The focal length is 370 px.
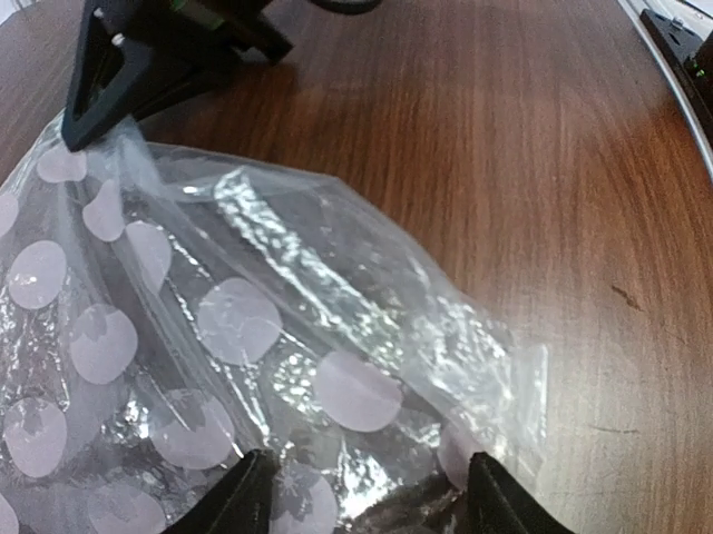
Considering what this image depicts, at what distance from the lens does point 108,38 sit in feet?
0.368

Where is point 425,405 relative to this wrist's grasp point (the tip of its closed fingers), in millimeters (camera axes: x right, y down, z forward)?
(15, -18, 6)

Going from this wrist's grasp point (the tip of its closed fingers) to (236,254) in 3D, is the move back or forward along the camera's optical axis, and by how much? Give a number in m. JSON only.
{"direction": "forward", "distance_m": 0.022}

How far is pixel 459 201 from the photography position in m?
0.128

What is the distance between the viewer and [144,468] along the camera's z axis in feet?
0.287

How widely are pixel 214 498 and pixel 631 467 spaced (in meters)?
0.125

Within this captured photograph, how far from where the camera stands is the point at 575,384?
0.342 ft

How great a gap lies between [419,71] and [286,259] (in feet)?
0.360

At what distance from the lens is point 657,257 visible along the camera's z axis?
0.122 m

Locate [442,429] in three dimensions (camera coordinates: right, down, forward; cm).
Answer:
(2.1, 4.2, 9.7)

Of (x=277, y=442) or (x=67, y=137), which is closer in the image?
(x=277, y=442)

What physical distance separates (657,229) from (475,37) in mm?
134

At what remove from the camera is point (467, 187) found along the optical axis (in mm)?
130

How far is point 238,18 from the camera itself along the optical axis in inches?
4.15

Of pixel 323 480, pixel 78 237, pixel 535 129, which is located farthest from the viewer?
pixel 535 129

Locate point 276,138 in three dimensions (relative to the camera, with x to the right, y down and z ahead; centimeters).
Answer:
(-3.5, -5.5, 13.7)

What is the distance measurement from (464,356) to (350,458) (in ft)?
0.141

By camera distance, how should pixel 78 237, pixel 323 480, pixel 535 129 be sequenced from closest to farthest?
pixel 323 480, pixel 78 237, pixel 535 129

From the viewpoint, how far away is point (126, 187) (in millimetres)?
124

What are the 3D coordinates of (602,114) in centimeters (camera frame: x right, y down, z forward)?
(11.9, -8.2, 15.0)

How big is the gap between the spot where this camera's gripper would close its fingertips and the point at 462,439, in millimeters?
27

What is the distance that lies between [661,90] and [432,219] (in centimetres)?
19.5

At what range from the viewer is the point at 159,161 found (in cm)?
12.9

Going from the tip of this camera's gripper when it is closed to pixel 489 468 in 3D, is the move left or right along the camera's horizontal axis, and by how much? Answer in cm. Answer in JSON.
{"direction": "right", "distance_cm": 2.9}

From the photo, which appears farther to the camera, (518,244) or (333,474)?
(518,244)

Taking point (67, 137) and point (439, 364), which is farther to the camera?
point (67, 137)

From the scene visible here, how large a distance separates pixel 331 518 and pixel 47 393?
10.3cm
